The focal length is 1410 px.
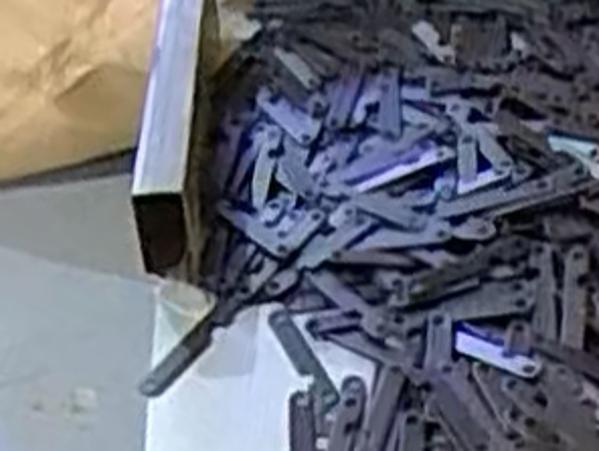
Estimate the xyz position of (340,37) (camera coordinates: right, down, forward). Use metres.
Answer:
(0.019, -0.087, 0.654)

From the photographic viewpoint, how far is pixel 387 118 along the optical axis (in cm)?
60.1

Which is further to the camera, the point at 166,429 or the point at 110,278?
the point at 110,278

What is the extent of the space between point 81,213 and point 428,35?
1177 millimetres

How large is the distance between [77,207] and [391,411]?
1347 millimetres

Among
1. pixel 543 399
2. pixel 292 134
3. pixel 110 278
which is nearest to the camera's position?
pixel 543 399

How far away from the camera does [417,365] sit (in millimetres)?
494

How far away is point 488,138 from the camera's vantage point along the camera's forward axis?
580 millimetres

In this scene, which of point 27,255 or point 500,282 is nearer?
point 500,282

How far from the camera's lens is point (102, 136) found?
177.5 centimetres

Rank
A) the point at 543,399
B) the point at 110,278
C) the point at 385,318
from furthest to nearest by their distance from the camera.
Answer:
the point at 110,278
the point at 385,318
the point at 543,399

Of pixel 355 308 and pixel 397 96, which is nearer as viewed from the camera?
pixel 355 308

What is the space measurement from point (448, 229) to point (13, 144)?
4.407 ft

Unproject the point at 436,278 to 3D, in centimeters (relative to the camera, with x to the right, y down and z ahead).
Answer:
(5.1, 2.0, 52.5)

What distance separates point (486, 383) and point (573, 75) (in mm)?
180

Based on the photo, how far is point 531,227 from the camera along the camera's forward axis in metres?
0.534

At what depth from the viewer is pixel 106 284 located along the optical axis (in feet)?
5.661

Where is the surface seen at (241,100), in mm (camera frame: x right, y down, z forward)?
(-25, -54, 618)

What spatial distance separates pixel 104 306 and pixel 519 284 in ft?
4.093

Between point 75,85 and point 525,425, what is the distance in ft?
4.491

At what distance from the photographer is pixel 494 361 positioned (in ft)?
1.601

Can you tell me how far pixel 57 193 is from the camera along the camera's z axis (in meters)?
1.808

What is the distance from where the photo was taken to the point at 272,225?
0.556m
